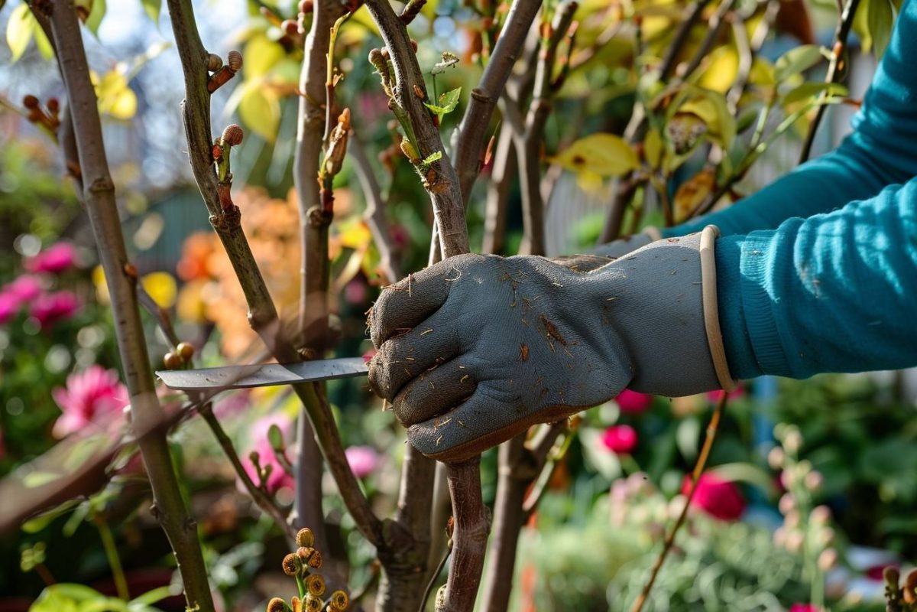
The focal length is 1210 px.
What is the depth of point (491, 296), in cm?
67.8
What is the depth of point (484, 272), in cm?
68.1
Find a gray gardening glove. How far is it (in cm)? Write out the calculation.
Location: (537, 341)
Endpoints: (370, 374), (714, 308)
Size in the image = sqrt((714 - 370)^2 + (374 - 308)^2) = 350 px
True size ≈ 19.9 cm
Depth = focal length * true size / size in the image = 1210 * 19.9 / 350 = 68.8 cm
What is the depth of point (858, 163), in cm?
92.0
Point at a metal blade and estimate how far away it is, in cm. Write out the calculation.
Location: (262, 373)
Endpoints: (163, 381), (367, 366)
Size in the image = sqrt((367 - 163)^2 + (381 - 366)^2) = 205 px
True size ≈ 12.0 cm
Depth = focal length * true size / size in the image = 1210 * 12.0 / 205 = 70.8 cm
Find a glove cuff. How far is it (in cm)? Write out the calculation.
Location: (714, 307)
Endpoints: (704, 229), (724, 390)
Size in the image = sqrt((724 - 704)^2 + (390 - 229)^2) = 162 px
True size ≈ 9.4 cm
Depth = focal length * true size / size in the image = 1210 * 9.4 / 162 = 70.2 cm
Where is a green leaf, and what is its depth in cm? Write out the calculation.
Location: (599, 156)
Endpoints: (552, 157), (636, 157)
Size in the image = 636 - 552 = 84 px
True size ≈ 6.5 cm
Depth = focal length * true size / size in the image = 1210 * 6.5 / 84 = 93.6 cm
